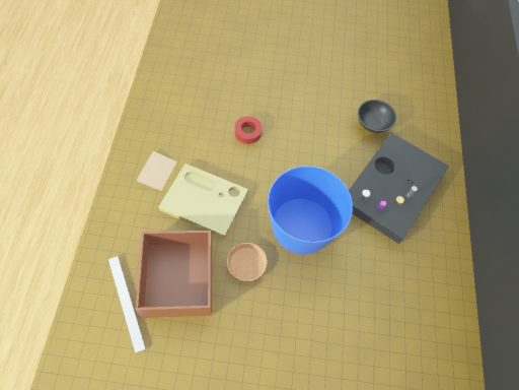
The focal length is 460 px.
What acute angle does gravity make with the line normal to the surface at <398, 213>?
0°.
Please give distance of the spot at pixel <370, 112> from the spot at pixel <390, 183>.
7.7 inches.
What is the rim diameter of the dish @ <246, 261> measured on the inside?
2.8 inches.
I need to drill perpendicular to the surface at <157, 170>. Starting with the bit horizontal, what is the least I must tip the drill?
79°.
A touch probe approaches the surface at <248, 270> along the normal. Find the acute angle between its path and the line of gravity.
0°.
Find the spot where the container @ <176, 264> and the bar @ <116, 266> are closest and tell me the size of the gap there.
0.3 inches.
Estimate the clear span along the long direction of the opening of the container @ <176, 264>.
5.1 inches.
